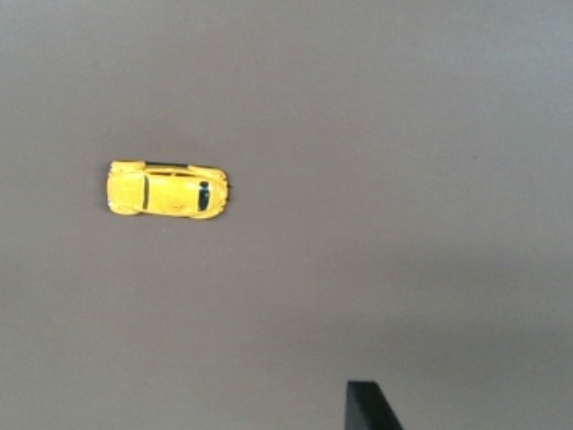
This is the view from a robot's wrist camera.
- Tell me how wide the yellow beetle car is.
A: 1.8 inches
B: 1.1 inches
- A
- how long is the yellow beetle car actually, not in the image
A: 1.4 inches
B: 4.1 inches
C: 2.4 inches
- B
